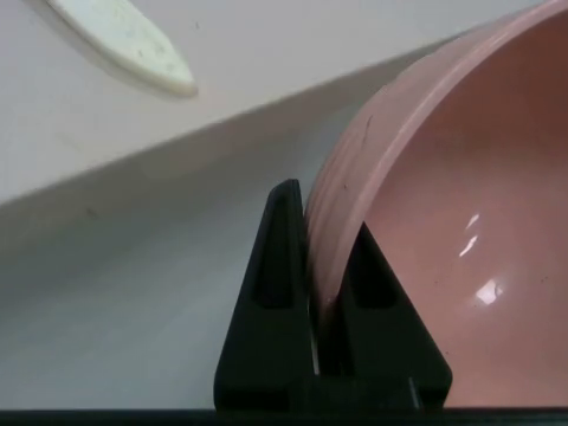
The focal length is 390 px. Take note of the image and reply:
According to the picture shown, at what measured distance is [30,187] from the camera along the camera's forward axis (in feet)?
0.391

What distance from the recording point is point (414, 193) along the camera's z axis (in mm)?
146

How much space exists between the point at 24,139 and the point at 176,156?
0.051 meters

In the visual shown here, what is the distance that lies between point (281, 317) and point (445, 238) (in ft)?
0.331

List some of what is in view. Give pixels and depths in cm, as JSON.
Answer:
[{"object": "deep pink plastic bowl", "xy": [472, 202], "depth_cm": 15.7}]

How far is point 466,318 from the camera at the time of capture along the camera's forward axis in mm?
161

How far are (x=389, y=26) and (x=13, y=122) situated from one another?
0.680 feet

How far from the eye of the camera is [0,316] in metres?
0.159

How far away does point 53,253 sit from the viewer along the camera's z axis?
0.157 m

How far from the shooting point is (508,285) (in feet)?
0.534

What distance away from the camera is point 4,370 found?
181 millimetres

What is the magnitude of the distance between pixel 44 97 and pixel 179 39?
7.3cm

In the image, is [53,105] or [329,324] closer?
[329,324]

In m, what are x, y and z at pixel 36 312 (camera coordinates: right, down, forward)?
(-0.111, 0.045, 0.172)

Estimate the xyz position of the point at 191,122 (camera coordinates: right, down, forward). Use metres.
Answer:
(-0.035, -0.034, 0.147)

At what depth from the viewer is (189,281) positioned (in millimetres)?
245

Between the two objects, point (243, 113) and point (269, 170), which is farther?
point (269, 170)

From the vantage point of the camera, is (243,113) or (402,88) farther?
(243,113)
